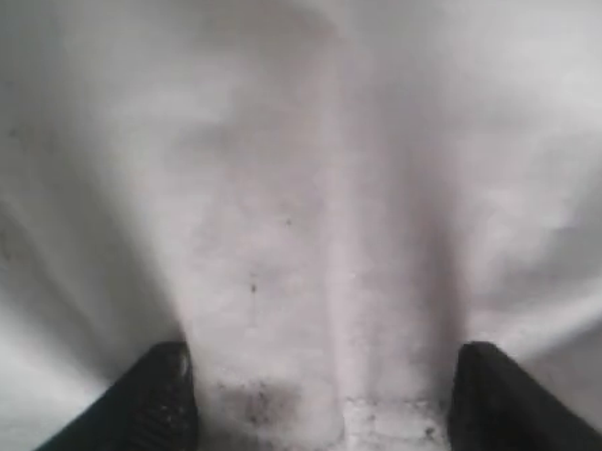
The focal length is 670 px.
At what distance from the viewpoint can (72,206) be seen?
110 millimetres

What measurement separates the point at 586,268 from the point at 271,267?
58 millimetres

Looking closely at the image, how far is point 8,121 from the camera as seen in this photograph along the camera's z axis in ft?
0.346

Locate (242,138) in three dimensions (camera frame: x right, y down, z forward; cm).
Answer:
(-1.0, -1.4, 11.0)

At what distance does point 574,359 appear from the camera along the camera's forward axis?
0.125 meters

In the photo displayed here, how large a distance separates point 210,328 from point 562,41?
0.077 meters

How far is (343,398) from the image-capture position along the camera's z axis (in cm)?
12.4

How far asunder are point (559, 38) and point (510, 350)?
5.6 centimetres

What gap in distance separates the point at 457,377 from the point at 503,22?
60 millimetres

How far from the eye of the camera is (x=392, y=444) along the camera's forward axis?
0.126 metres

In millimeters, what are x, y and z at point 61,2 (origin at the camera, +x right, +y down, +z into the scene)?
(-36, -33, 100)

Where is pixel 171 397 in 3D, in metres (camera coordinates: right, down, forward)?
(-0.019, 0.026, 0.103)

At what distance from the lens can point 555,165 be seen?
0.117 meters

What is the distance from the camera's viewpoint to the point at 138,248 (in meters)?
0.113

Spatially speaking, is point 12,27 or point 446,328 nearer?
point 12,27

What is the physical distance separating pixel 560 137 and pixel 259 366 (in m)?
0.066

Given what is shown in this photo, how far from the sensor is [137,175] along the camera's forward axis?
10.9 cm

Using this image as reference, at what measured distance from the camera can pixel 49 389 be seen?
0.380 feet

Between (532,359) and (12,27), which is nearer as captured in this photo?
(12,27)

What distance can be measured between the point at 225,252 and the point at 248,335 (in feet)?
0.051
